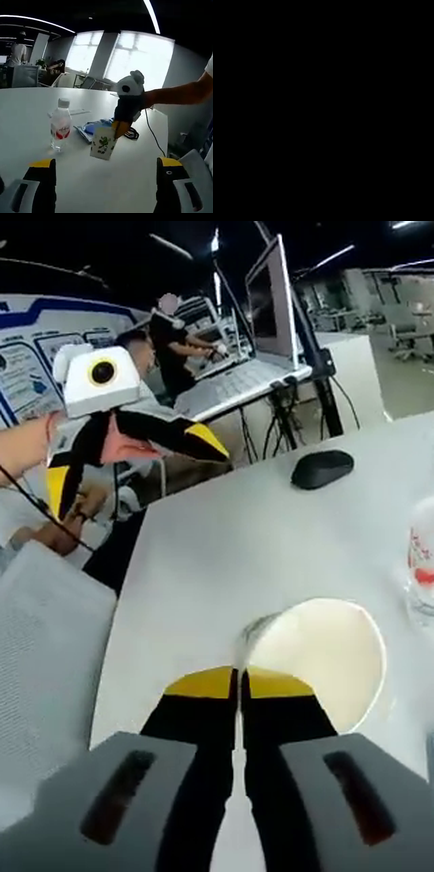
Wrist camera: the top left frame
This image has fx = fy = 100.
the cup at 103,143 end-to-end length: 85 mm
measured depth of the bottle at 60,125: 254 mm
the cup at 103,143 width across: 59 mm
